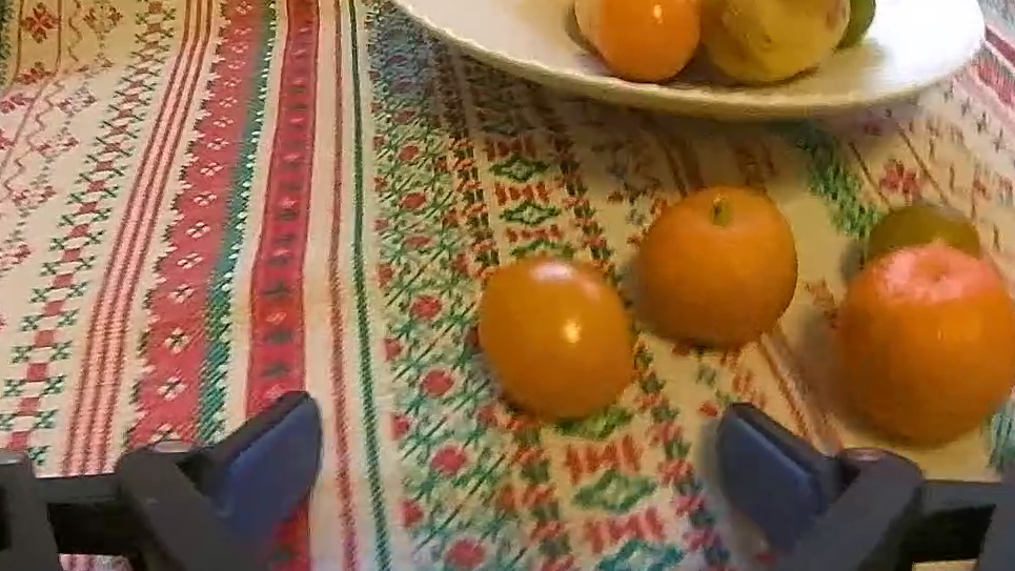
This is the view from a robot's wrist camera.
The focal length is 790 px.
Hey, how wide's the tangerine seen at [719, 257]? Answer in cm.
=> Approximately 3.8cm.
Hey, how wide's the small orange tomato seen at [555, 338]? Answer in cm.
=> Approximately 3.2cm.
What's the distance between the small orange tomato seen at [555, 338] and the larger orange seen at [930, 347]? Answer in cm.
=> Approximately 7.7cm.
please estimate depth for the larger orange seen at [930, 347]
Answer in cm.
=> Approximately 14.1cm.
